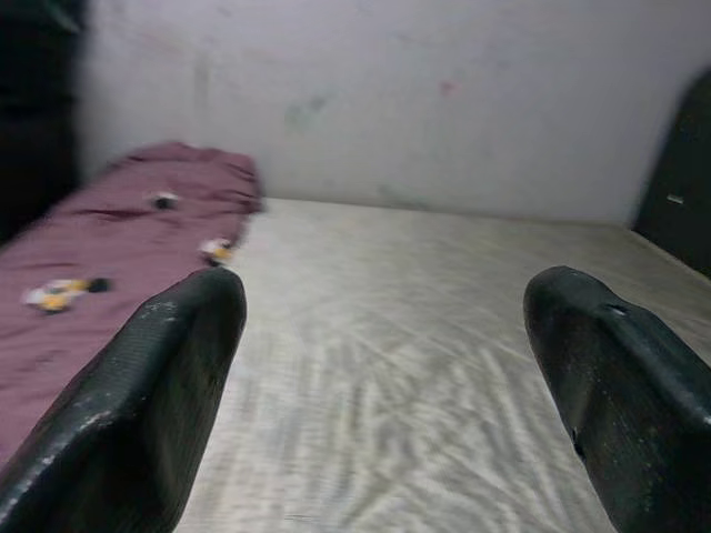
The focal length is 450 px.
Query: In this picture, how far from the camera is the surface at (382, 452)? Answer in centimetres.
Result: 58.7 centimetres
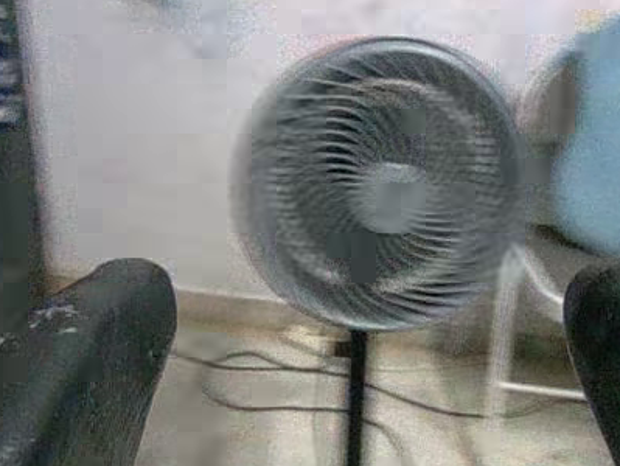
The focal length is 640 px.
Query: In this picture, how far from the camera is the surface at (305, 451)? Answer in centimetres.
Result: 112.1 centimetres
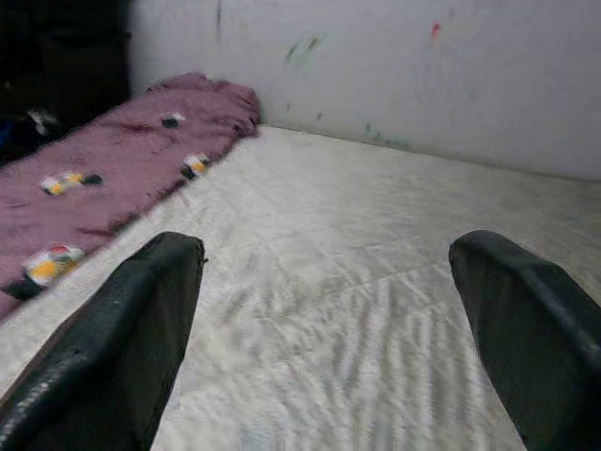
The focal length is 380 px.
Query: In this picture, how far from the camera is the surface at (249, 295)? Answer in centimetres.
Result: 65.6 centimetres
